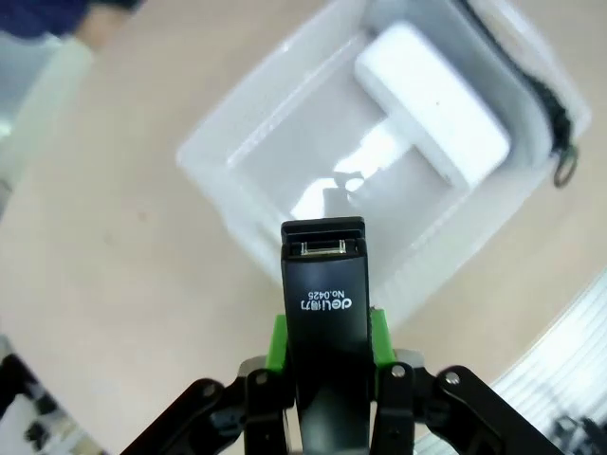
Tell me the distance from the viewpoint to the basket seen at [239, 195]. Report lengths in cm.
28.7
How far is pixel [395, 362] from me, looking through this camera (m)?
0.106
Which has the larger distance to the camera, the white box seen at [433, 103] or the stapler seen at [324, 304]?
white box
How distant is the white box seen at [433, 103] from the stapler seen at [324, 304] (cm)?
19.3
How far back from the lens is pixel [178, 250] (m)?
0.340
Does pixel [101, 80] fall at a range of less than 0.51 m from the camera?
yes
